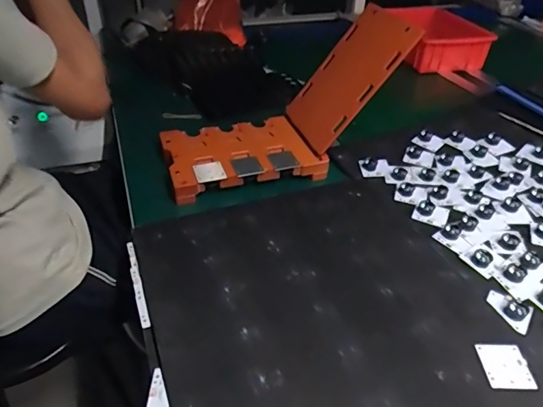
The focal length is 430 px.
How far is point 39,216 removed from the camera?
0.586 m

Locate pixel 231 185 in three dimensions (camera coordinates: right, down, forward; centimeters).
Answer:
(-6.0, -2.8, 65.7)

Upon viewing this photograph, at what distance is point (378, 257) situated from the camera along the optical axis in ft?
1.812

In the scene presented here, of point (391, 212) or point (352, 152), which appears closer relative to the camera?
point (391, 212)

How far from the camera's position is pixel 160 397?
41.3 centimetres

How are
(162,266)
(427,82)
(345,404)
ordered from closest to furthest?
(345,404) → (162,266) → (427,82)

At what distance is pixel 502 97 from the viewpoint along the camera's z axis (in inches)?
33.93

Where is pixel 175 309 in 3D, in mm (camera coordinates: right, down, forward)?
(-106, 117, 477)

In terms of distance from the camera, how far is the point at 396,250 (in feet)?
1.862

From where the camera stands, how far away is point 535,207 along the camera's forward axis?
2.078 feet

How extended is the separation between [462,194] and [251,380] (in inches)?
17.21

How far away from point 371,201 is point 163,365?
1.242 feet

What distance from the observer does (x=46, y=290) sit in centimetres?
57.6

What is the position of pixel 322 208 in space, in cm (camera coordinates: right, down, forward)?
(7.3, 0.7, 62.2)

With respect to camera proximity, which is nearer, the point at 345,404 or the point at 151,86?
the point at 345,404

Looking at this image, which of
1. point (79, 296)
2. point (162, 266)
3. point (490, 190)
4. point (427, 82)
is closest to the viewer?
point (162, 266)

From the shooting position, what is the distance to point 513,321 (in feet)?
1.592

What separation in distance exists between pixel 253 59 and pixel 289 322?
614 millimetres

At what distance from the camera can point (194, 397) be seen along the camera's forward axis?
399mm

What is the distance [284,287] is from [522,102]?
0.652m

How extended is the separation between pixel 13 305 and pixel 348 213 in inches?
18.67

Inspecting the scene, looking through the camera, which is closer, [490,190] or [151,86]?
[490,190]

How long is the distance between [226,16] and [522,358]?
95.1cm
